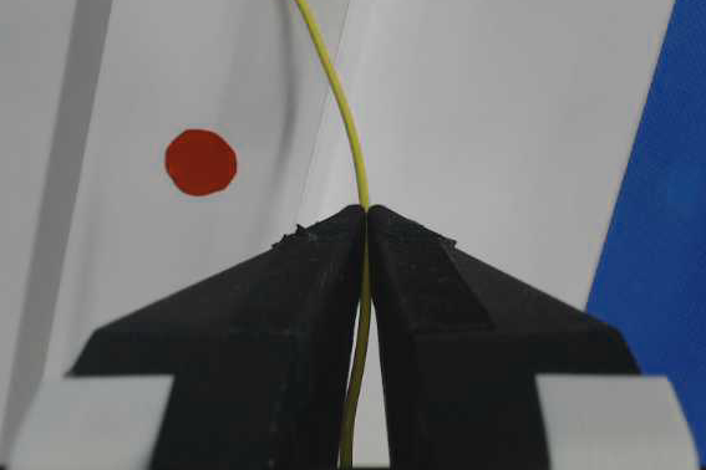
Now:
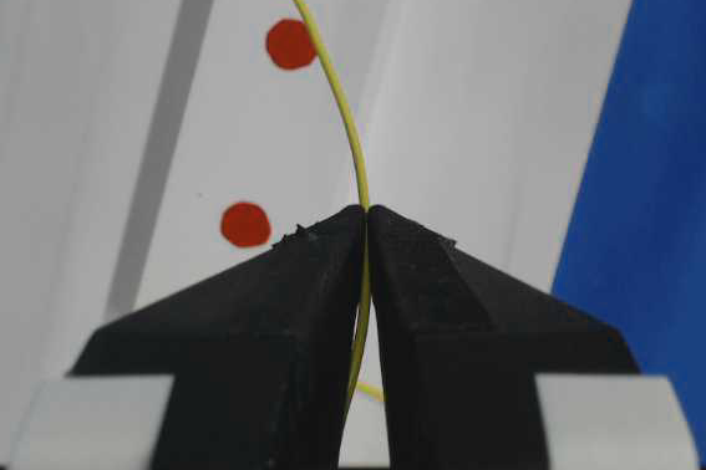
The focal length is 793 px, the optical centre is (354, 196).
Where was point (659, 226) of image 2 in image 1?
[690, 335]
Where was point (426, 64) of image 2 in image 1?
[392, 149]
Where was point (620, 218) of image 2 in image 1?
[642, 327]
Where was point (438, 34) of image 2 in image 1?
[407, 109]
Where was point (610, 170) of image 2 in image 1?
[630, 270]
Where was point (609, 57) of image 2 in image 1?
[630, 129]
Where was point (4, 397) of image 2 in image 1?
out of view
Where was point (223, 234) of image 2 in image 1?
hidden
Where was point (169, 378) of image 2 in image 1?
on the gripper
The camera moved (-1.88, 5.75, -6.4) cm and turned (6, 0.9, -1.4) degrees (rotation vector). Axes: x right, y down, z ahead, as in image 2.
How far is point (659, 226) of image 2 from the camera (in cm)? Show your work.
Match in image 1: (690, 335)
Lens distortion: small
Without the rotation = (690, 335) rotated by (-6, -0.9, 1.4) degrees = (679, 430)
Shift in y = 430 - 226 = 204 px
Pixels from centre = 430 - 196 = 234 px
Depth = (focal length · move down - pixels from centre · move ahead) / shift = (793 · 5.75 - 234 · (-6.4)) / 204 = (4559.75 - (-1497.6)) / 204 = 6057.35 / 204 = 29.7 cm
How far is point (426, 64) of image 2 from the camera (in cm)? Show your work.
Match in image 1: (392, 149)
Lens distortion: small
Without the rotation = (392, 149) rotated by (-6, -0.9, 1.4) degrees = (380, 233)
Shift in y = 233 - 64 = 169 px
Pixels from centre = 233 - 196 = 37 px
Depth = (focal length · move down - pixels from centre · move ahead) / shift = (793 · 5.75 - 37 · (-6.4)) / 169 = (4559.75 - (-236.8)) / 169 = 4796.55 / 169 = 28.4 cm
